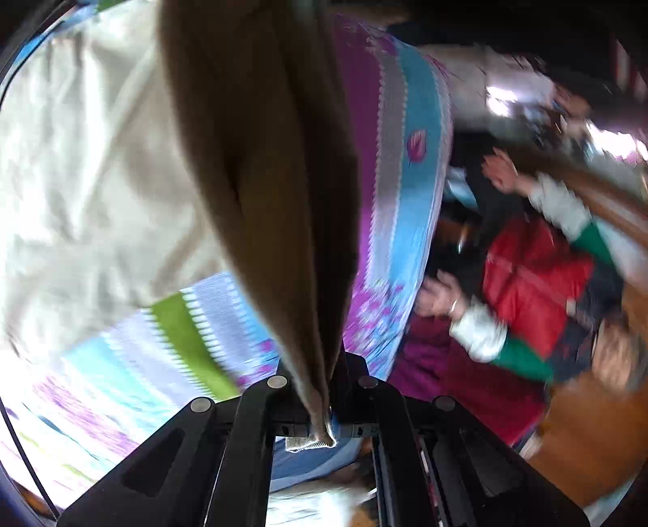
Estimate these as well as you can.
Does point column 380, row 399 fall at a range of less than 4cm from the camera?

no

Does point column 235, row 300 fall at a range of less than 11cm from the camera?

no

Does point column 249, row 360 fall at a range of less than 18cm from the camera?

no

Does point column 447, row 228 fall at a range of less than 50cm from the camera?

no

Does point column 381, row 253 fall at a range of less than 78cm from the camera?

yes

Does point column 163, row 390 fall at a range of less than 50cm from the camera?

yes

